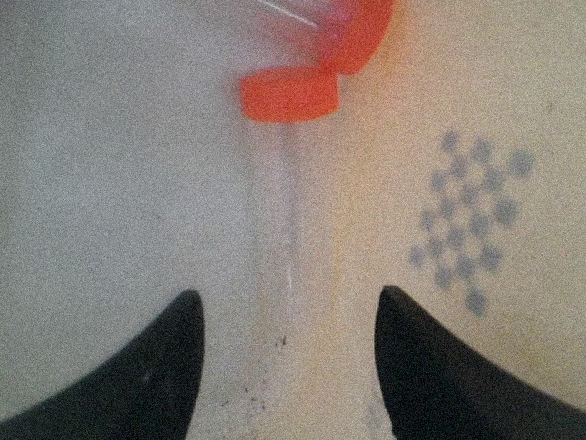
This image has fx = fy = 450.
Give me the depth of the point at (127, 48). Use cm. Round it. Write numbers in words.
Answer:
Sixteen centimetres
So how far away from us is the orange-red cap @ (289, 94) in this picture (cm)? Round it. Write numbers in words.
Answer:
Seventeen centimetres
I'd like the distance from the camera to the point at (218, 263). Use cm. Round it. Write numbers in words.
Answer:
Twenty centimetres
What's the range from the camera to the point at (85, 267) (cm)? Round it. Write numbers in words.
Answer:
Eighteen centimetres
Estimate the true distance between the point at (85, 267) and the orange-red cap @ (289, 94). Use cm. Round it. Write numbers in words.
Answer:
Eleven centimetres
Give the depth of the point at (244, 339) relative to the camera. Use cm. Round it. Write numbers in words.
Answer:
Twenty-one centimetres
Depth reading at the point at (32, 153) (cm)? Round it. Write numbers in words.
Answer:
Seventeen centimetres
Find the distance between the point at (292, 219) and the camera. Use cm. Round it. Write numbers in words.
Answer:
Twenty centimetres
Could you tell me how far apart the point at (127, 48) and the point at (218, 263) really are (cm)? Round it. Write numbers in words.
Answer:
Nine centimetres
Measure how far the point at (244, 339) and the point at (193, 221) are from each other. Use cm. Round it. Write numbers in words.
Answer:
Seven centimetres
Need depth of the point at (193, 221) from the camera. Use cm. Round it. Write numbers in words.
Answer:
Nineteen centimetres
